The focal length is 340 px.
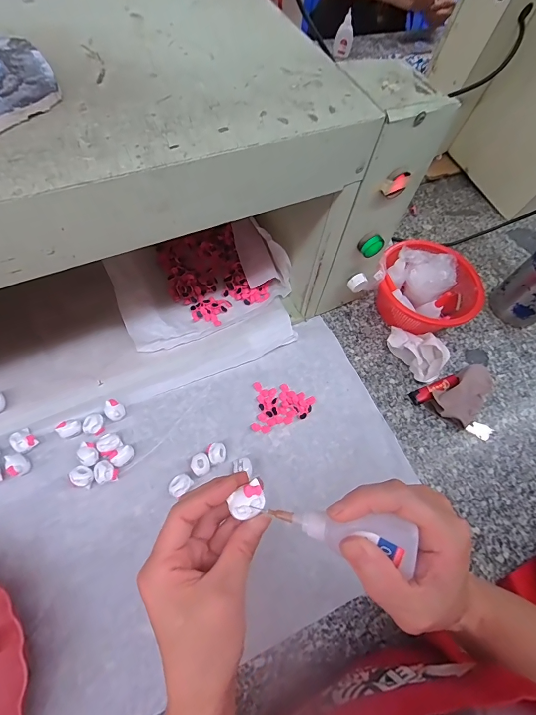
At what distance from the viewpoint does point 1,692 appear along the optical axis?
0.996 feet

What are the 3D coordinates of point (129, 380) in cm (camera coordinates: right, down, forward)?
(-17.8, 3.0, 44.1)

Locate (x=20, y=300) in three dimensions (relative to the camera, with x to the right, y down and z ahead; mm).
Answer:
(-350, -80, 486)

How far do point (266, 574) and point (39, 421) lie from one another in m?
0.32

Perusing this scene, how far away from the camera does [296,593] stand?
363 millimetres

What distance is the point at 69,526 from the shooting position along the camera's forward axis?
0.37 meters

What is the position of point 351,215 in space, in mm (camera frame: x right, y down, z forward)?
(87, -147, 359)

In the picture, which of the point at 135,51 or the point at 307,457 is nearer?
the point at 135,51

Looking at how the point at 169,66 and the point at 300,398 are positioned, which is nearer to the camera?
the point at 169,66

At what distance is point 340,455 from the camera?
0.44 m

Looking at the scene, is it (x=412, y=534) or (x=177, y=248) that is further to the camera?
(x=177, y=248)

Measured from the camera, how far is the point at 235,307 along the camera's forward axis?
0.50 m

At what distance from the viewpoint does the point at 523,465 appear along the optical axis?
447 millimetres

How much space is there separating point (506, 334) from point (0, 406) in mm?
704

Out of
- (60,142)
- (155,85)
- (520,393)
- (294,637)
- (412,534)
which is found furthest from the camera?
(520,393)

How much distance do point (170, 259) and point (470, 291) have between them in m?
0.44

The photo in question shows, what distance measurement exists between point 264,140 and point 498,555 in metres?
0.49

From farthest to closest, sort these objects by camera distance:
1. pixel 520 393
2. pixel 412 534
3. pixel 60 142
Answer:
pixel 520 393 → pixel 60 142 → pixel 412 534

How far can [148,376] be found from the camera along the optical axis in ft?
1.47

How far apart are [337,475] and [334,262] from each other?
262 millimetres

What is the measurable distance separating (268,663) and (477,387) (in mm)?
409

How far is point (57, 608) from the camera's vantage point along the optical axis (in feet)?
1.12

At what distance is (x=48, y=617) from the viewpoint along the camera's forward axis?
33.8cm
